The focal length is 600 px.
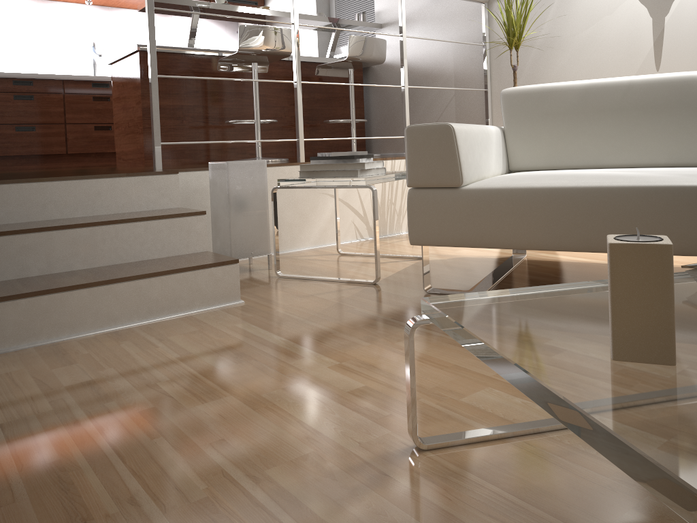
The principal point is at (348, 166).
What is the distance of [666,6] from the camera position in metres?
3.08

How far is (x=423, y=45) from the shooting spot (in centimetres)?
449

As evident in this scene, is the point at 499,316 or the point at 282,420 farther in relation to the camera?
the point at 282,420

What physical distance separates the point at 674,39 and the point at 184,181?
2544mm

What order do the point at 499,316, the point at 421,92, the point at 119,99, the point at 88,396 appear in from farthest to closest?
1. the point at 421,92
2. the point at 119,99
3. the point at 88,396
4. the point at 499,316

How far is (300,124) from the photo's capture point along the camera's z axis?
3087 millimetres

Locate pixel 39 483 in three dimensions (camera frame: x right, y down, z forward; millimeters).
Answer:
(-489, 501, 942)

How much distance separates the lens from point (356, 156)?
92.8 inches

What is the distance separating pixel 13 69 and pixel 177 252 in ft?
14.0

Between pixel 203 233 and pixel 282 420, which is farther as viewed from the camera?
pixel 203 233

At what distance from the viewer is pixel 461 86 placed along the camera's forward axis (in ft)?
13.8

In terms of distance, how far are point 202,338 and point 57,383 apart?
0.39 m

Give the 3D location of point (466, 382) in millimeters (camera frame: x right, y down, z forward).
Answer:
(252, 461, 1271)

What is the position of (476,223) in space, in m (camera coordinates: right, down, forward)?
(0.39, 0.18, 1.82)

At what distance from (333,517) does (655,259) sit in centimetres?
55

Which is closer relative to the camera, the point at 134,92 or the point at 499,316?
the point at 499,316

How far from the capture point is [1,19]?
17.7 ft

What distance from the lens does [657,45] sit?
10.3 feet

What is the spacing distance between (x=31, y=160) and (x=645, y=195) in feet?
15.9

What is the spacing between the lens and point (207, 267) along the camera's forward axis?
1957 millimetres

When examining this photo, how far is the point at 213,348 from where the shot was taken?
5.14 ft

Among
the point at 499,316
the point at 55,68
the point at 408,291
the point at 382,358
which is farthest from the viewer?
the point at 55,68

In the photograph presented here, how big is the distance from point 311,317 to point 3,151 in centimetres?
409
